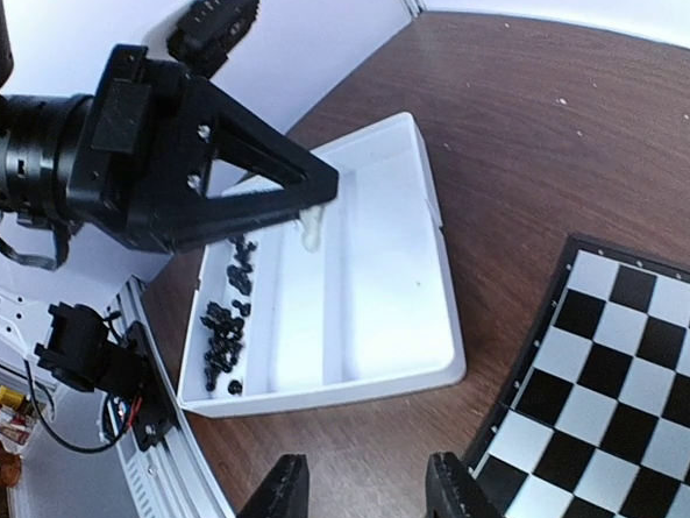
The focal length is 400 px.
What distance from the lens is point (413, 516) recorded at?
0.23m

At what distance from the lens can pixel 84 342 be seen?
14.00 inches

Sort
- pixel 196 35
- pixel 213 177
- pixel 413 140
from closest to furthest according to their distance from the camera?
pixel 196 35
pixel 413 140
pixel 213 177

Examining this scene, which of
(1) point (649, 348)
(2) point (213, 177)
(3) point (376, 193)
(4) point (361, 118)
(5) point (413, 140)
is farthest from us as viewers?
(2) point (213, 177)

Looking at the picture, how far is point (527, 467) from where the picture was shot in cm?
20.4

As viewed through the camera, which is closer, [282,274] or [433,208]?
[433,208]

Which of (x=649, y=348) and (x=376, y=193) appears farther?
(x=376, y=193)

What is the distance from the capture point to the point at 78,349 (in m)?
0.35

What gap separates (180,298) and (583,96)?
551 millimetres

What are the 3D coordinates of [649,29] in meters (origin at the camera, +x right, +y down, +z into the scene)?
(0.394, -0.302, 0.346)

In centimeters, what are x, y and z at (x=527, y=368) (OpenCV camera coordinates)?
(12.2, 7.3, 23.8)

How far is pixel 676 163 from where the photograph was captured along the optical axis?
259mm

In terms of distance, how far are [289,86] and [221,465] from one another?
55.7 centimetres

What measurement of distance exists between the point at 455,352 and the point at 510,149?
224 millimetres

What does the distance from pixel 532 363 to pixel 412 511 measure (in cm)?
13.4

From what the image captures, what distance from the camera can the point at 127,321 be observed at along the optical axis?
0.54 meters

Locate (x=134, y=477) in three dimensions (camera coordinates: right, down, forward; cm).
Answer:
(-25.2, 25.7, 37.3)

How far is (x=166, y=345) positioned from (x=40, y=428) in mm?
419

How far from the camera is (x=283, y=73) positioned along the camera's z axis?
1.950 feet

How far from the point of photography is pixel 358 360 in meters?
0.32

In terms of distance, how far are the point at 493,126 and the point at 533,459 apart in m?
0.33

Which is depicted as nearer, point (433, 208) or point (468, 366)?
point (468, 366)

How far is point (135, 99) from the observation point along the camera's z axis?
115 mm
